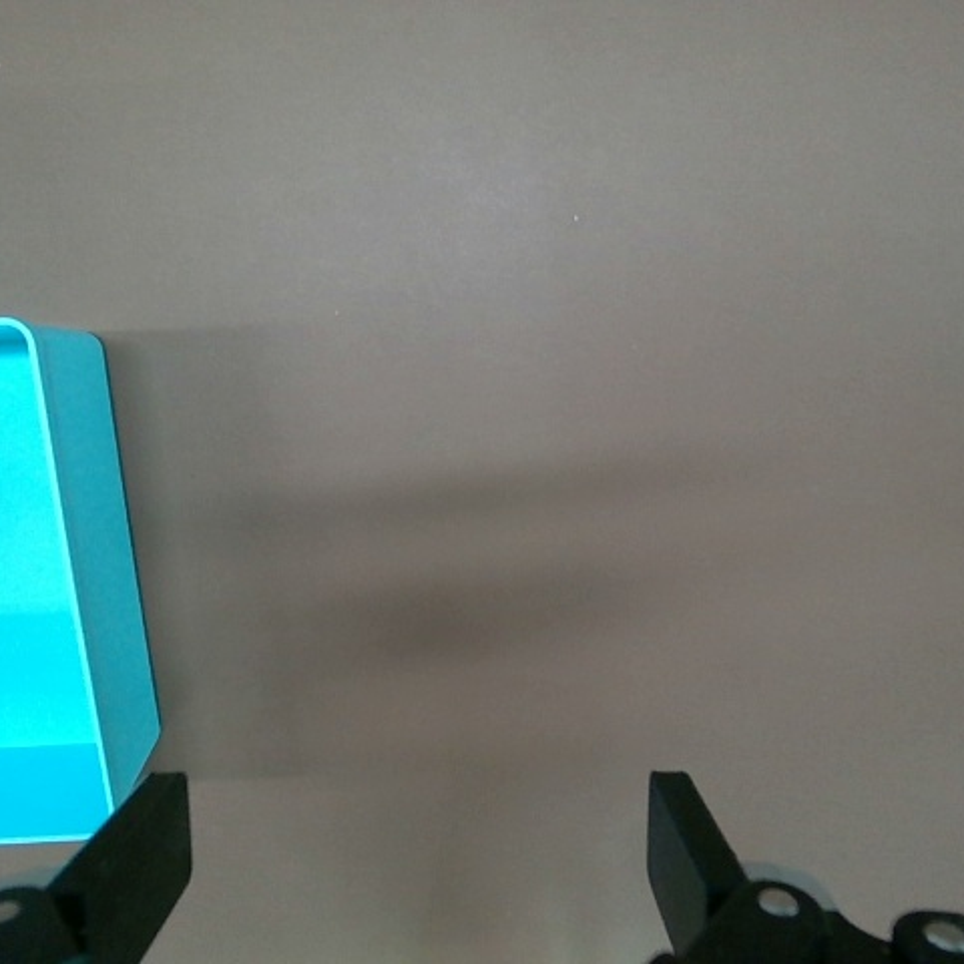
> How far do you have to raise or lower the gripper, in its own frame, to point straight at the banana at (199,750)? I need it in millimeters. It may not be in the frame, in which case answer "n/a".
n/a
